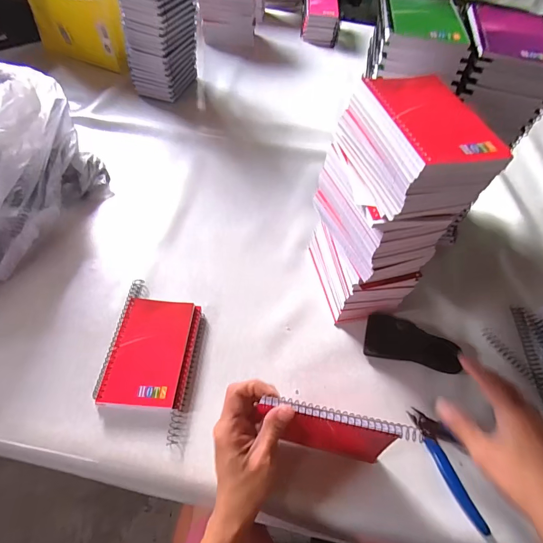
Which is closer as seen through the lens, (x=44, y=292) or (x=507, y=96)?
(x=507, y=96)

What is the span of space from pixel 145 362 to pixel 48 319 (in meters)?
0.146

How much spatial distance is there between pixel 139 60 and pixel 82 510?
1.117 m

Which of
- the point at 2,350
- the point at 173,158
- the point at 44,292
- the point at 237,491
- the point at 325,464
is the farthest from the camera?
the point at 173,158

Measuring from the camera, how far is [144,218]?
22.28 inches

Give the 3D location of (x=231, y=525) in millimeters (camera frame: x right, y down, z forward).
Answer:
(-34, 214, 300)

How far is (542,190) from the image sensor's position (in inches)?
26.12

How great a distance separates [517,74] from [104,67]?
2.646 feet

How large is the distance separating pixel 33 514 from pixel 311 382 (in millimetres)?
1001

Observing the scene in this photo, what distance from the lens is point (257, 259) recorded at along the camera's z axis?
531mm

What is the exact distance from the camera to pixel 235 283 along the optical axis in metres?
0.502

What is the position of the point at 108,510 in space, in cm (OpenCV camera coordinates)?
(-44.1, 64.6, 96.5)

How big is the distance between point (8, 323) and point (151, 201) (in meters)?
0.268

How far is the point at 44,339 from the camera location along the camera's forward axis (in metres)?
0.430

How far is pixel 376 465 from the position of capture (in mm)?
375

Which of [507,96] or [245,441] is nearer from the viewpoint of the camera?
[245,441]

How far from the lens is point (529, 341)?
0.467 m

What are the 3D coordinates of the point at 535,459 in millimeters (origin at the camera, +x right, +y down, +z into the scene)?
(215, 154, 291)

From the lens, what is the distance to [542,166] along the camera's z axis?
2.299 ft

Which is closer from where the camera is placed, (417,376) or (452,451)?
(452,451)

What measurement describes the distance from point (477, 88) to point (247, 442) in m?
0.431

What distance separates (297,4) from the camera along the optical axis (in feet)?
3.651

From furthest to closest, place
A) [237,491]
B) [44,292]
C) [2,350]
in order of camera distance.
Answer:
[44,292], [2,350], [237,491]
